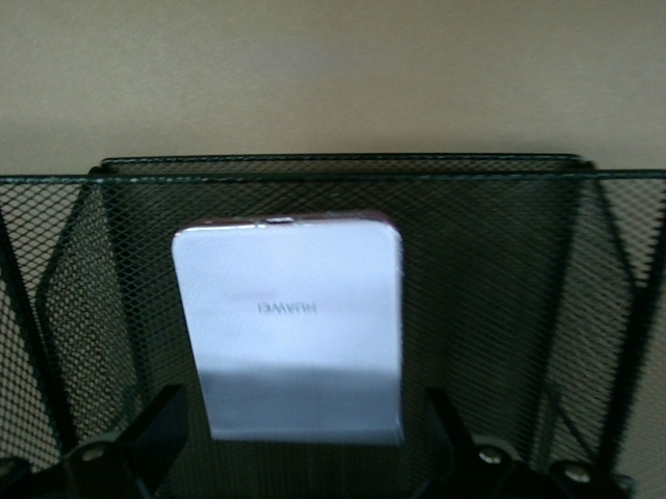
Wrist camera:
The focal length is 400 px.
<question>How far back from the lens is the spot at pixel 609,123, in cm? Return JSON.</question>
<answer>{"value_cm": 19.7}</answer>
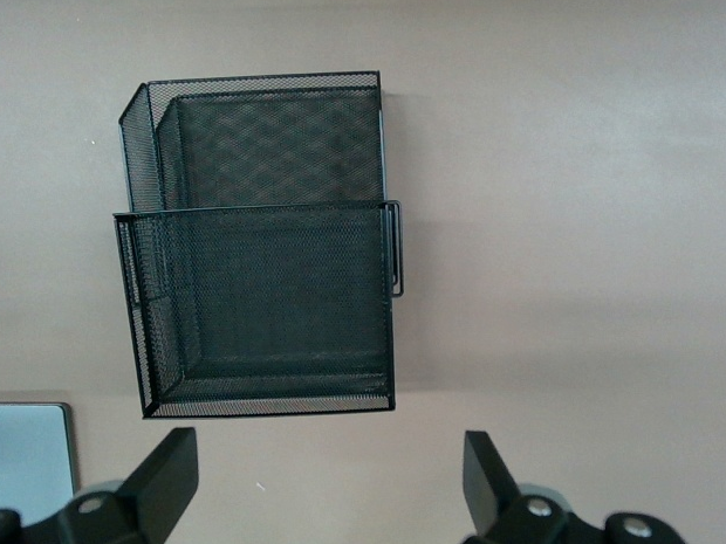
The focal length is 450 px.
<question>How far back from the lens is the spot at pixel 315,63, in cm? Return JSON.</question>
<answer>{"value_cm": 52.9}</answer>
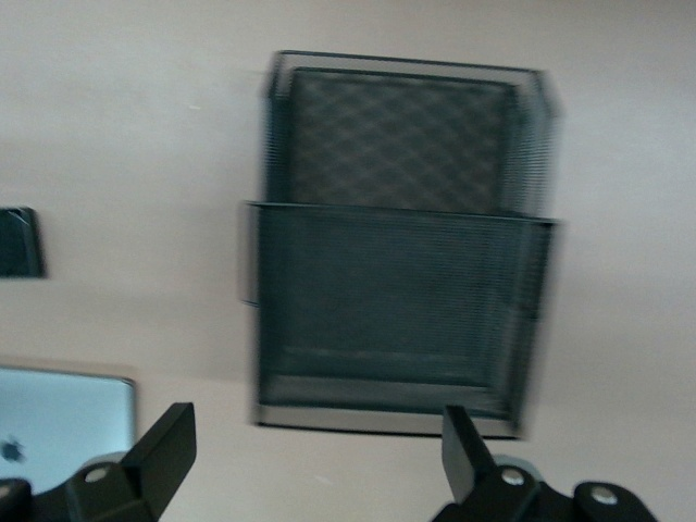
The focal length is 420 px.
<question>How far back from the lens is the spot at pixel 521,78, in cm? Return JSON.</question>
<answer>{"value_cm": 45.6}</answer>
